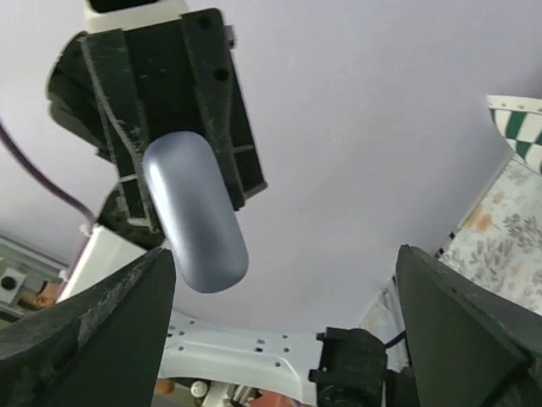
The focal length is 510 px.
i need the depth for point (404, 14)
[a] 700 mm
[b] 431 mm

[a] 700 mm

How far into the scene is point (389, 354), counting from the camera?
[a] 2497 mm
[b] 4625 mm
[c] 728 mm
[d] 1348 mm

[c] 728 mm

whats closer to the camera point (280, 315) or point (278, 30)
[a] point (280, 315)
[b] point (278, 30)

[b] point (278, 30)

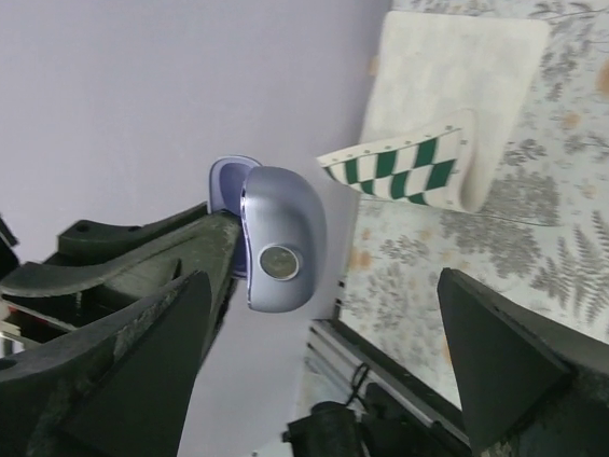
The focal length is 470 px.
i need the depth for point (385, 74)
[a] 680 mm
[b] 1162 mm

[a] 680 mm

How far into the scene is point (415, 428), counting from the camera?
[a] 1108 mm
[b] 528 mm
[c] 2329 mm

[b] 528 mm

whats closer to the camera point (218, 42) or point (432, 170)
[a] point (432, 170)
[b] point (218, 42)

[a] point (432, 170)

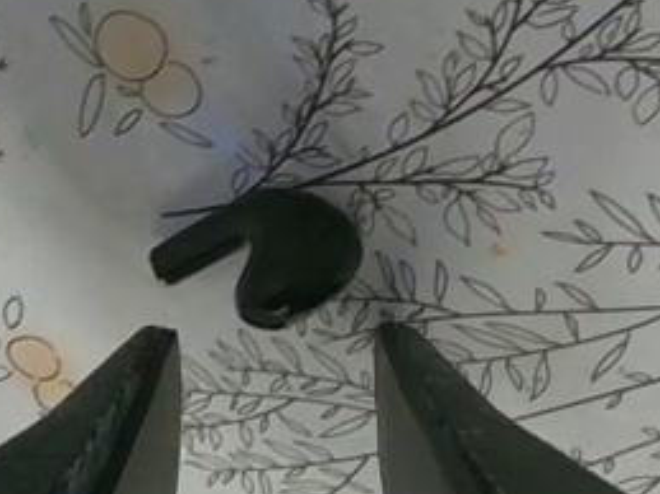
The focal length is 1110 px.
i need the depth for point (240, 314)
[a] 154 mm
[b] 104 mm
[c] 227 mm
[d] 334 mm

[a] 154 mm

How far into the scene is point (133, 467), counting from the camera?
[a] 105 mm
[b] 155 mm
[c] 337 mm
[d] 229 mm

[a] 105 mm

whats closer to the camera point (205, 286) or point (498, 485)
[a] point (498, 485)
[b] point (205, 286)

[a] point (498, 485)

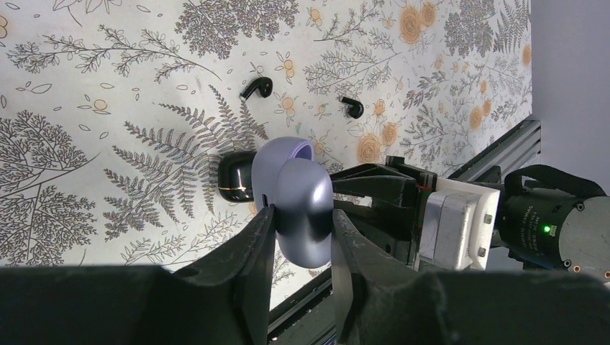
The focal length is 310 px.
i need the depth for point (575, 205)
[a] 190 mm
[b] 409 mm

[a] 190 mm

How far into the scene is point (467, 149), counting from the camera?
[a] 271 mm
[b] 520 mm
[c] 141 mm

[b] 520 mm

